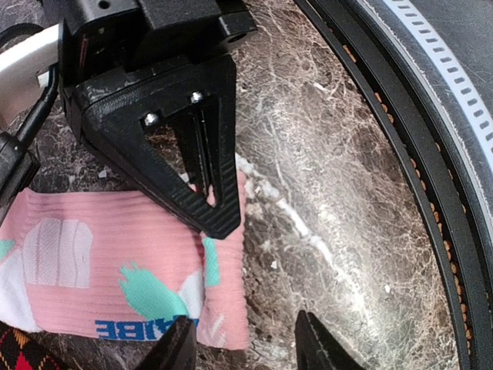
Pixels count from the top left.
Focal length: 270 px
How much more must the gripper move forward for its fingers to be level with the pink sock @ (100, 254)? 1.6 inches
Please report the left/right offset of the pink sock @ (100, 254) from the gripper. 3.1 inches to the left
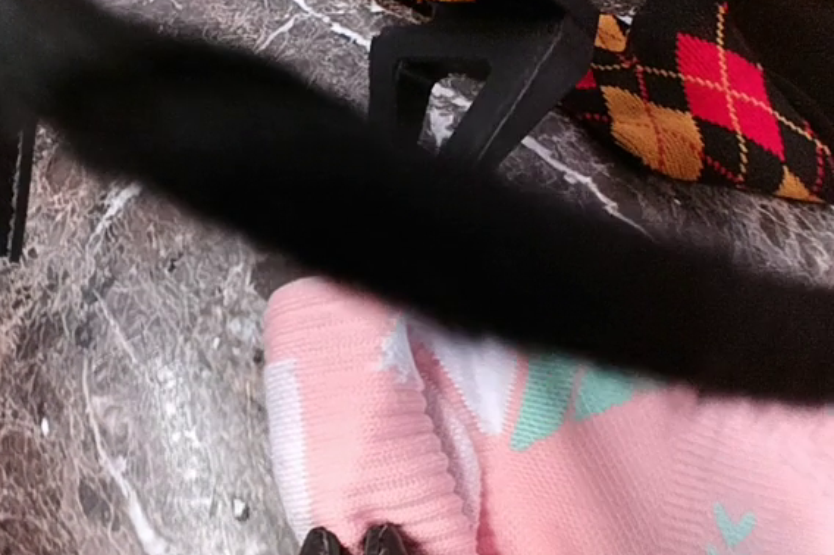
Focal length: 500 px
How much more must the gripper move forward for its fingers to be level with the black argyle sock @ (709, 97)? 3.6 inches
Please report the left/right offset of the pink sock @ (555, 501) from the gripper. 1.7 inches to the right
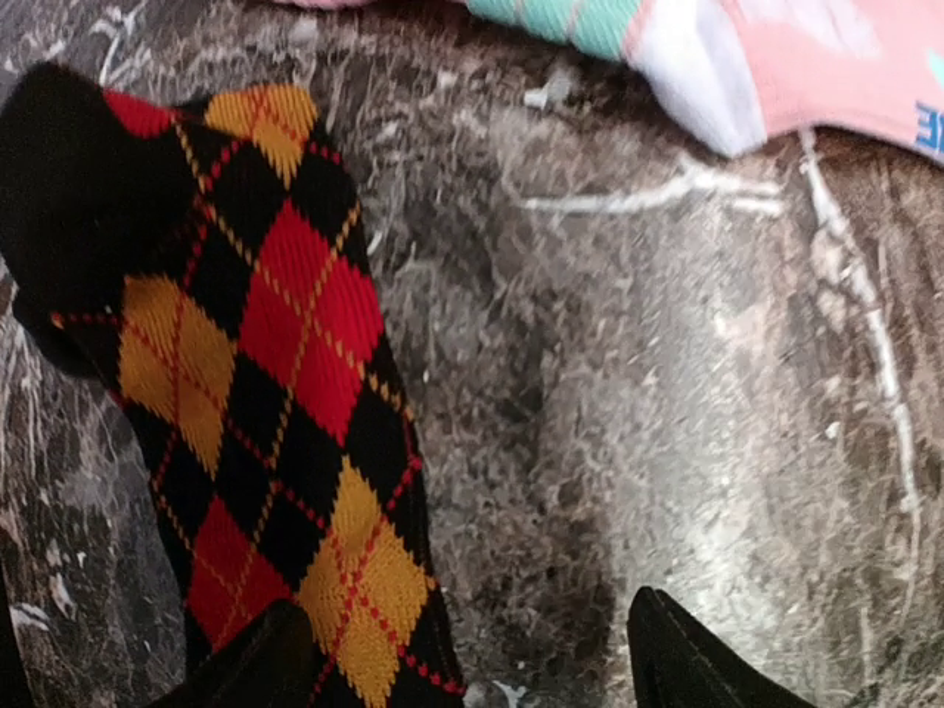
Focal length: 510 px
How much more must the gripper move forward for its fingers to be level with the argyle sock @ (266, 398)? 1.4 inches
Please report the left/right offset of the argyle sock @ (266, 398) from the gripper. 1.9 inches to the left
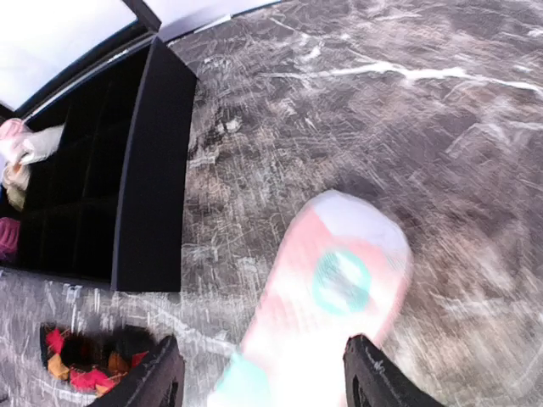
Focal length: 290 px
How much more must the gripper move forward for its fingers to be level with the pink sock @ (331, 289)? 3.4 inches
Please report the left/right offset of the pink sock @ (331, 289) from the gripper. 1.8 inches to the right
